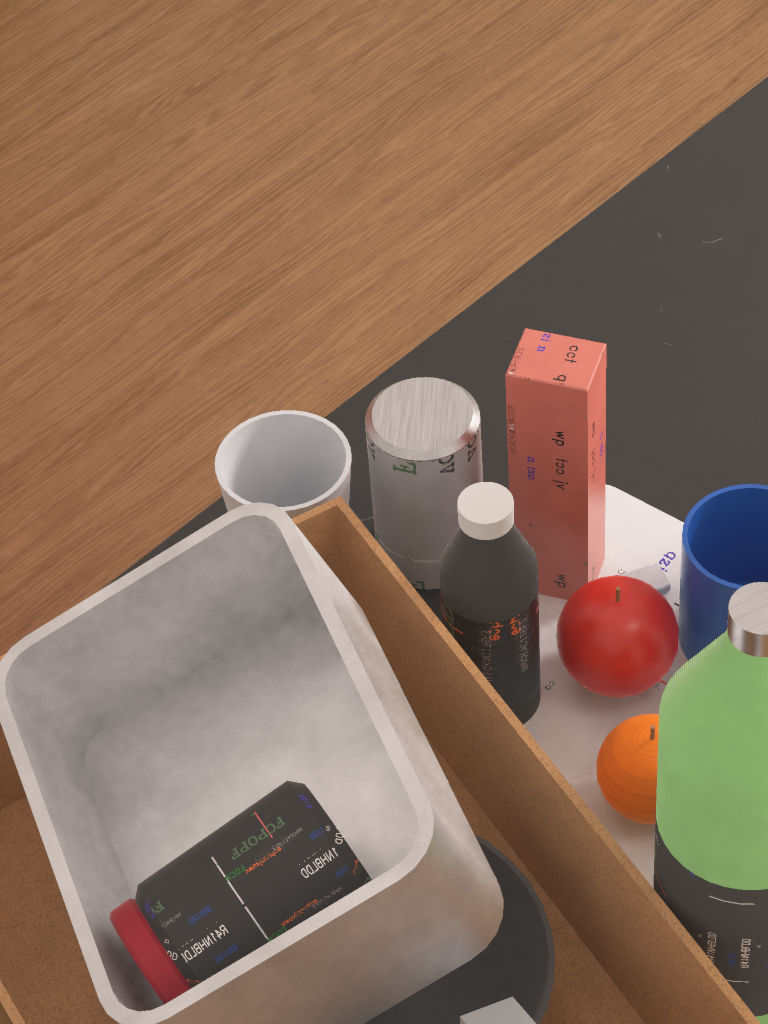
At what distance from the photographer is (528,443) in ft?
4.917

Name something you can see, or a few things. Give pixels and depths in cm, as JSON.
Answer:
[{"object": "bottle", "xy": [494, 595], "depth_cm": 144.0}, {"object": "jar", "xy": [237, 890], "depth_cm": 126.5}]

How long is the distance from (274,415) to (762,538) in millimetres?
292

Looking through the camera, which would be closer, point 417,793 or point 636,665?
point 417,793

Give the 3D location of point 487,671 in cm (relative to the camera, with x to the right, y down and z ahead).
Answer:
(5.7, 8.8, 148.7)

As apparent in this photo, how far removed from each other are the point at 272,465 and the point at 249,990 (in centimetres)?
41.2

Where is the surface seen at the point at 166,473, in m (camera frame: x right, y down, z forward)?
(-0.234, -0.041, 2.877)

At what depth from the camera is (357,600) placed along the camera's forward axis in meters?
1.534

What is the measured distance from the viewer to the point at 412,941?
126.5cm

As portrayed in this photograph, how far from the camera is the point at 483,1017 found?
1293mm

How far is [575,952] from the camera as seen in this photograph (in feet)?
4.678

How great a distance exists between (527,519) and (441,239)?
1.583 metres

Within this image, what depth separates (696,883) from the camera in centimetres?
127.8

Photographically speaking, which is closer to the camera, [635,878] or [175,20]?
[635,878]

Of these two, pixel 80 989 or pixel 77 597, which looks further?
pixel 77 597

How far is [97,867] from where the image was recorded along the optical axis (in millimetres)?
1359

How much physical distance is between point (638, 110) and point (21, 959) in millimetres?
1992

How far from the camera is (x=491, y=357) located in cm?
173.0
